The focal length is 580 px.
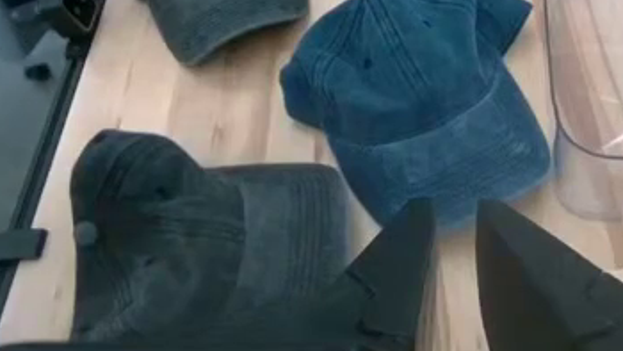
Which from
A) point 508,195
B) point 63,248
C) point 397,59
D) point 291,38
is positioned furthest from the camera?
point 291,38

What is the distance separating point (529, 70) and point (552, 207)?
129 millimetres

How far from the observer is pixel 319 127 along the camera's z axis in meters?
0.485

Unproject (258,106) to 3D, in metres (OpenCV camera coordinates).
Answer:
(-0.045, -0.062, 0.525)

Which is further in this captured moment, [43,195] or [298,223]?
[43,195]

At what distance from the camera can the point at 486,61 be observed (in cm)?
43.5

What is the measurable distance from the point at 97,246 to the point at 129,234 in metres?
0.028

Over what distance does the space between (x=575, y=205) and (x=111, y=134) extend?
346mm

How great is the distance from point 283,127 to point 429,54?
0.150 meters

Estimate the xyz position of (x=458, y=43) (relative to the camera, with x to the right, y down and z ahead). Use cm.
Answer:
(11.0, -9.9, 41.9)

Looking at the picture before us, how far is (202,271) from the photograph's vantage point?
40.8 centimetres

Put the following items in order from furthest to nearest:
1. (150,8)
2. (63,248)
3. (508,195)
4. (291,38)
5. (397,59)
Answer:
(150,8) > (291,38) > (63,248) > (397,59) > (508,195)

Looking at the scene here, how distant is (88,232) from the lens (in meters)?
0.457

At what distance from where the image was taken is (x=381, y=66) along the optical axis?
43.2cm

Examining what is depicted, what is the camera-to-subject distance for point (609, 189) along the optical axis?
0.380 meters

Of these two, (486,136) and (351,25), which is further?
(351,25)

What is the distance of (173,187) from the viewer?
43.4cm

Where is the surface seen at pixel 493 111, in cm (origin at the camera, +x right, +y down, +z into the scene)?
(13.6, -4.8, 41.6)

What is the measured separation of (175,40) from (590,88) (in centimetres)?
38.2

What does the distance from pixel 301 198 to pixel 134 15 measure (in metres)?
0.321

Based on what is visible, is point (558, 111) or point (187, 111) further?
point (187, 111)

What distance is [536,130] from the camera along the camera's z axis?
416 mm

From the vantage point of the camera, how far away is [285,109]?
497 millimetres
